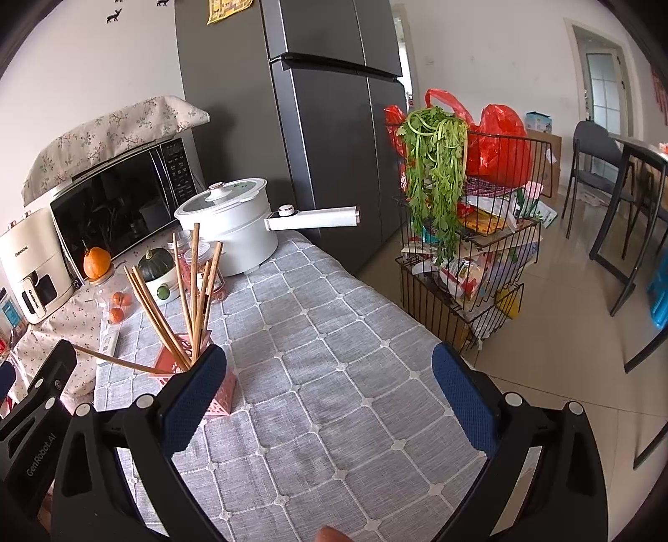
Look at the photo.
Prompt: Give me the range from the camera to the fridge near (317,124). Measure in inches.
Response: Depth: 24.4 in.

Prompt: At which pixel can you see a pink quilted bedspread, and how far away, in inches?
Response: I can't tell, because I don't see any pink quilted bedspread.

